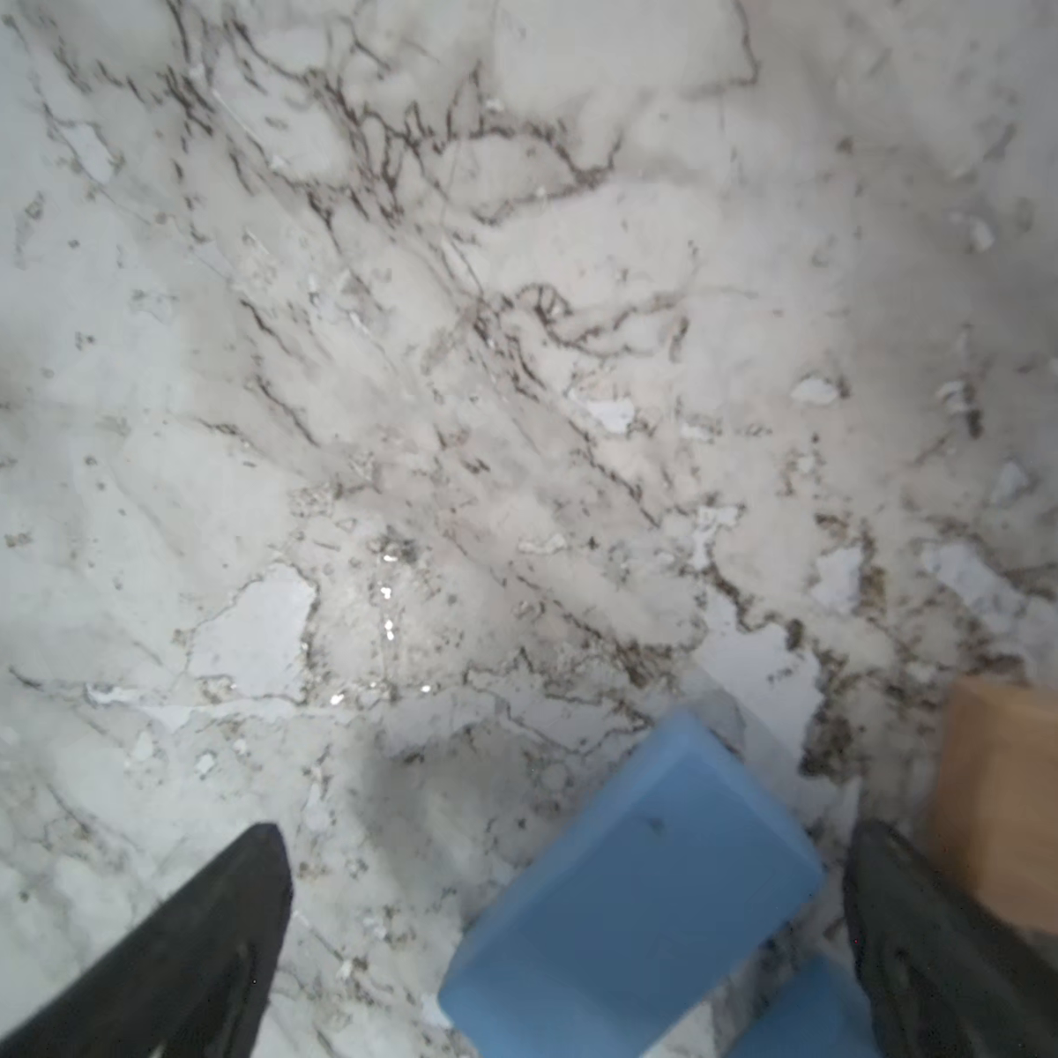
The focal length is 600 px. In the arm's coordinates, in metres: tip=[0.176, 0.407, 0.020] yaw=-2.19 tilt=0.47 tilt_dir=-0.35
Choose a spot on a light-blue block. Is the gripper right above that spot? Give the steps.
Light-blue block: at (684, 865)
Where the gripper would land: (554, 864)
Gap right in the picture ~ 0.020 m
Gap up in the picture ~ 0.003 m
Picture right, in the arm's axes = (cos(yaw), sin(yaw)) = (cos(-2.19), sin(-2.19)) = (-0.580, -0.814)
Picture up, in the arm's axes = (-sin(yaw), cos(yaw)) = (0.814, -0.580)
Move = gap right * picture right + gap up * picture up = 0.020 * (-0.580, -0.814) + 0.003 * (0.814, -0.580) = (-0.009, -0.018) m
New position = tip + move = (0.176, 0.407) + (-0.009, -0.018) = (0.167, 0.389) m
Length of the move = sqrt((-0.009)**2 + (-0.018)**2) = 0.02012 m
Lined up (within 0.02 m)? 0.02012 >= 0.02, so no
